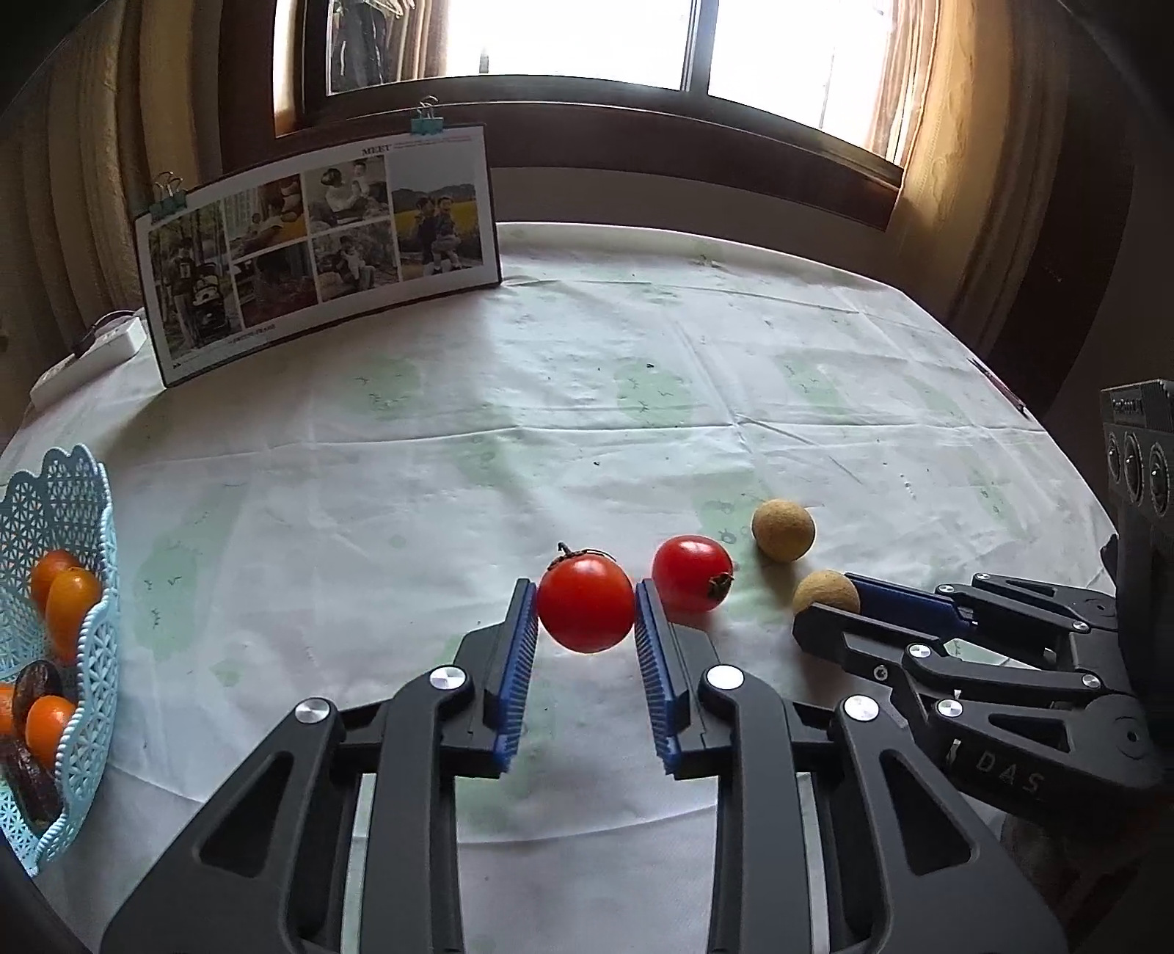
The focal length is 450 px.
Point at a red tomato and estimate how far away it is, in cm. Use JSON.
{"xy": [585, 591], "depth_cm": 11.3}
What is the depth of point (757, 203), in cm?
65.1
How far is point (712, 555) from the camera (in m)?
0.150
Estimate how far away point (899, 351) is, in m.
0.353
